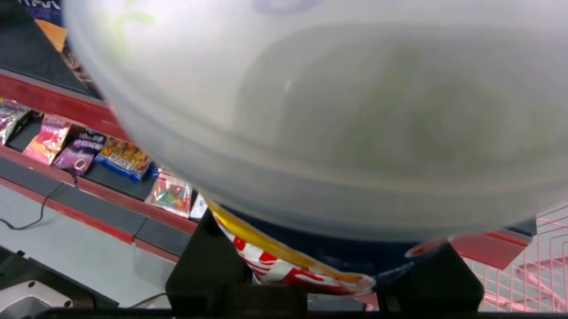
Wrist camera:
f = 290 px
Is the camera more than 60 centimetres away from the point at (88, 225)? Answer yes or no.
yes
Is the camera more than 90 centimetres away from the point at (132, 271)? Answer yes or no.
yes
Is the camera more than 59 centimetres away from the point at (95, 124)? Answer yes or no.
no
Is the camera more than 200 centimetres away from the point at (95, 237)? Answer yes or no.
no
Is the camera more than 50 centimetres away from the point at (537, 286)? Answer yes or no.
yes
